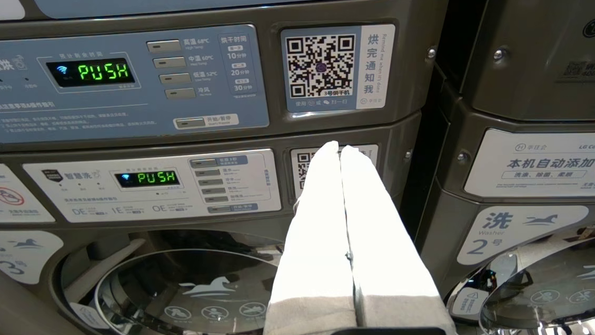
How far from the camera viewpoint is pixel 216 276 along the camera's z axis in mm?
603

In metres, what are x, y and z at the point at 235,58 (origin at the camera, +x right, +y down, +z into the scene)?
(-0.053, -0.094, 0.303)

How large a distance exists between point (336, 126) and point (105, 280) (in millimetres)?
504

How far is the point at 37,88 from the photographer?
1.054 ft

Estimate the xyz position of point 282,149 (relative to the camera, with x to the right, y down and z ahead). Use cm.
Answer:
(-1.6, -2.0, 38.0)

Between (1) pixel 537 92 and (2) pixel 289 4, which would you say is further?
(1) pixel 537 92

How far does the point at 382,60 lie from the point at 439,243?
341 mm

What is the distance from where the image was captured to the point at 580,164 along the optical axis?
39.4 cm

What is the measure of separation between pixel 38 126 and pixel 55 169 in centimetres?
6.3

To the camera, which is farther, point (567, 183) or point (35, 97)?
point (567, 183)

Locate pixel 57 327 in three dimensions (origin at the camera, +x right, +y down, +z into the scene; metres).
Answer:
(-0.526, 0.353, 0.755)

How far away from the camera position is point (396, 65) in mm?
323

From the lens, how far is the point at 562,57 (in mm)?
308

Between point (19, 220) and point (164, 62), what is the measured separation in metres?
0.348

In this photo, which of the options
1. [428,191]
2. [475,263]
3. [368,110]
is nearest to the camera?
[368,110]

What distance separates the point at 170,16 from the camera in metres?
0.277

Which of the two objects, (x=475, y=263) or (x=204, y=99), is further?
(x=475, y=263)

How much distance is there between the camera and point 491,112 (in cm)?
36.7

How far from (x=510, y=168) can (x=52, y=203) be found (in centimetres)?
56.7

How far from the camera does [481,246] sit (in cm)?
51.6

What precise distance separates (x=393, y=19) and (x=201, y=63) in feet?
0.554

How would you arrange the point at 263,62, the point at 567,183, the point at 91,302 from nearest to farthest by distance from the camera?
the point at 263,62 < the point at 567,183 < the point at 91,302

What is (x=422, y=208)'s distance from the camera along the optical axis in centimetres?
53.2
